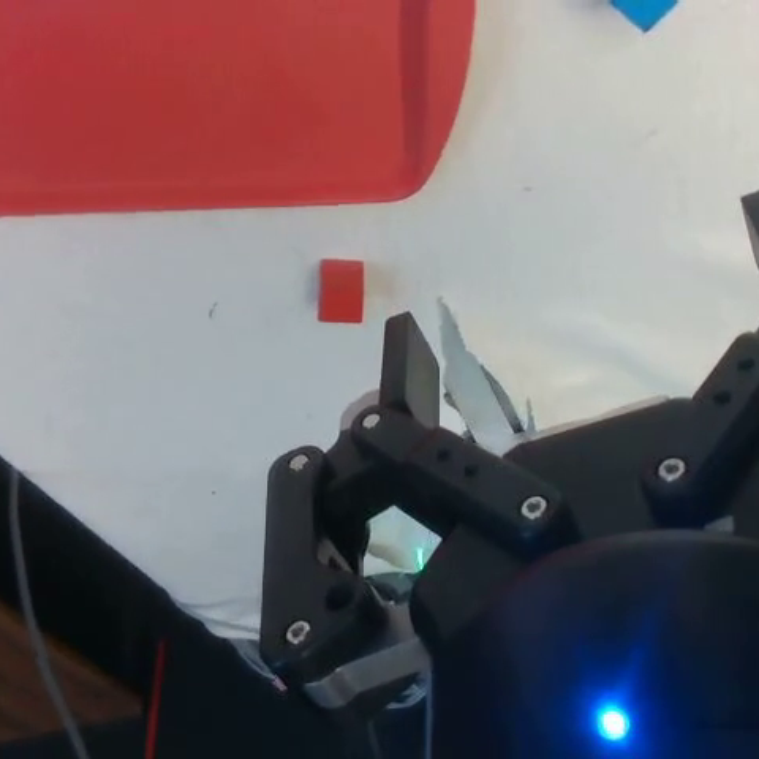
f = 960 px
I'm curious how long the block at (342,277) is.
Around 4.1 cm, longest side.

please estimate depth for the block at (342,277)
Estimated at 62.0 cm.

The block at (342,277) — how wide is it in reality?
Something like 2.8 cm.

